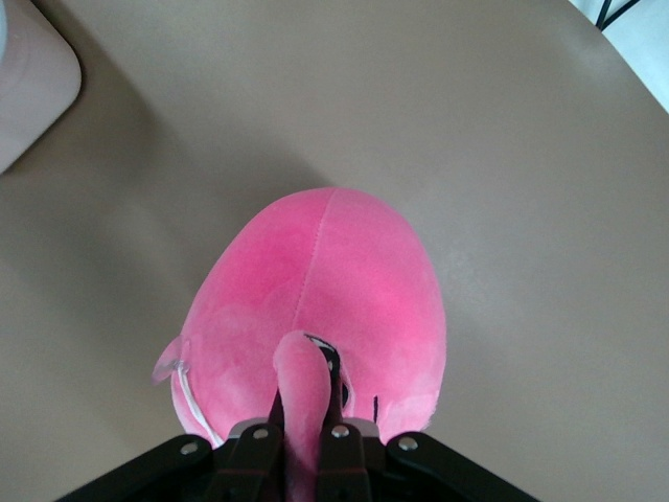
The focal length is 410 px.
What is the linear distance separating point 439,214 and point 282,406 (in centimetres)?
34.9

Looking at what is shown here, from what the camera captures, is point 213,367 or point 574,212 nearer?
point 213,367

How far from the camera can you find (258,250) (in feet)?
0.649

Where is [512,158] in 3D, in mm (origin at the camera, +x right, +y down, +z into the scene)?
(190, -102, 435)

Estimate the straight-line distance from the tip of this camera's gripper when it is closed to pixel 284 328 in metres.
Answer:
0.031

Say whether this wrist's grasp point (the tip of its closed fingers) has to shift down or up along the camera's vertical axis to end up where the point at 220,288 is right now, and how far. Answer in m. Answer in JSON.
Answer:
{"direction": "up", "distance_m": 0.043}

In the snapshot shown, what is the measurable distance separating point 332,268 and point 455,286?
0.295 meters

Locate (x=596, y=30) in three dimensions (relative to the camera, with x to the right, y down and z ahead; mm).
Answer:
(269, -230, 416)

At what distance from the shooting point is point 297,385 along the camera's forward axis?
136 mm

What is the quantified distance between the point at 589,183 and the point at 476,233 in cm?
13.1

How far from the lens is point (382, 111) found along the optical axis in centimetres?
43.6

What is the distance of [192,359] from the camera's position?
0.591 feet

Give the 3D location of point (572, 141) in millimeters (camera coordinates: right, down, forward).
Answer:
(252, -119, 430)

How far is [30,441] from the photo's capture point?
0.501 meters

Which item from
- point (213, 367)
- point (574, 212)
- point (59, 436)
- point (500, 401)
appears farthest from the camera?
point (59, 436)

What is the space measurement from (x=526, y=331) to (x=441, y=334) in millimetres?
296

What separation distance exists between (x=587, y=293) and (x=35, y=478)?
0.705 metres

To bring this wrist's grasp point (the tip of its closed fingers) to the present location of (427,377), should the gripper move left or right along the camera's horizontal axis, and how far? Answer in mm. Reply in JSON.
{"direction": "right", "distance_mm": 55}

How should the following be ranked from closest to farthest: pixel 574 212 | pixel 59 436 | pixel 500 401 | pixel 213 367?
pixel 213 367, pixel 574 212, pixel 500 401, pixel 59 436

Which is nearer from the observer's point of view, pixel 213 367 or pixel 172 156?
pixel 213 367

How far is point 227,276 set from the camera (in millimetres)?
195

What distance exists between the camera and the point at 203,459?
0.108 metres

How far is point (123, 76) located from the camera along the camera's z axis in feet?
1.459

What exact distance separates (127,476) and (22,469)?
0.576 metres

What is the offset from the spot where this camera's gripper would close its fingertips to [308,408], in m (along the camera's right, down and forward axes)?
(0.002, -0.010, -0.035)

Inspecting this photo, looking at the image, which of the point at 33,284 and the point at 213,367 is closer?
the point at 213,367

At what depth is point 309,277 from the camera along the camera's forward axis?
0.188 meters
